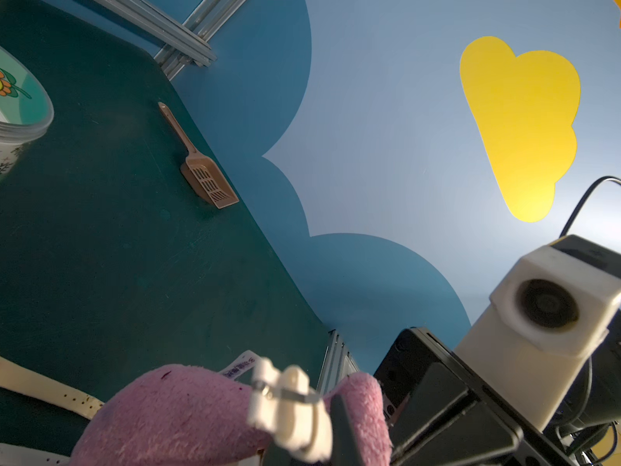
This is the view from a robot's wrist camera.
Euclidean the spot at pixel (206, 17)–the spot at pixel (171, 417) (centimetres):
69
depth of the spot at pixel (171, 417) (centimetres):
10
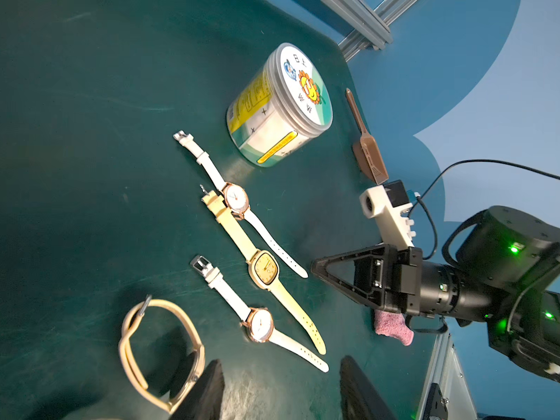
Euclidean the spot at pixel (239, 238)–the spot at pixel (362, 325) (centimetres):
24
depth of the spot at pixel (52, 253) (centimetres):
14
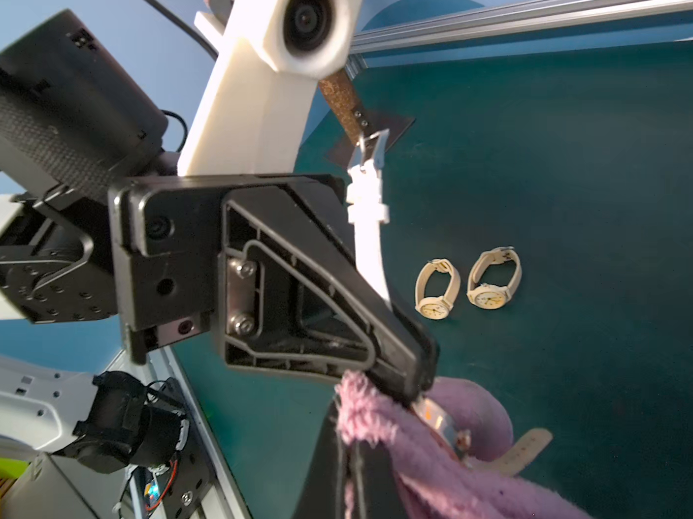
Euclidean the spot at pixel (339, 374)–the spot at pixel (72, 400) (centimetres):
41
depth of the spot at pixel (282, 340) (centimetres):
13
